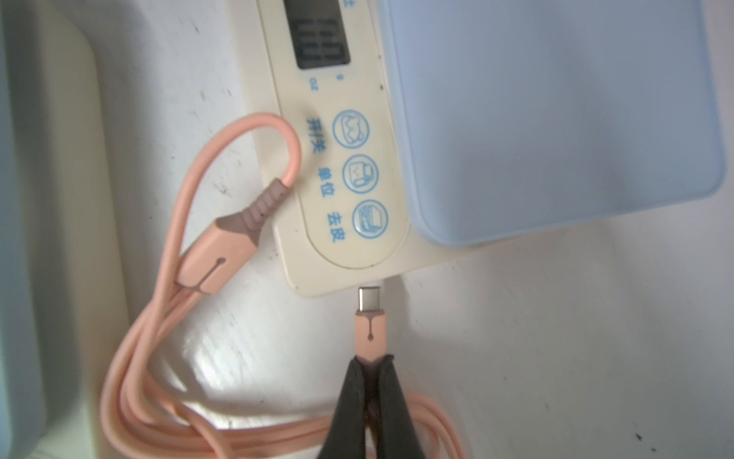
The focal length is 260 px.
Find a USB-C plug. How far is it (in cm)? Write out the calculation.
Position in the image: (369, 317)
Edges: (355, 324), (385, 324)
Apparent size = 385 − 355 = 30 px
Physical size ≈ 1.0 cm
Distance from the camera = focal length × physical size / apparent size = 260 × 1.0 / 30 = 8.7 cm
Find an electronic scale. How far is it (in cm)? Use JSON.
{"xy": [345, 190], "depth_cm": 9.3}
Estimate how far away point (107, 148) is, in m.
0.086
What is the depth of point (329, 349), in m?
0.104
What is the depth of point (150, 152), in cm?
8.9
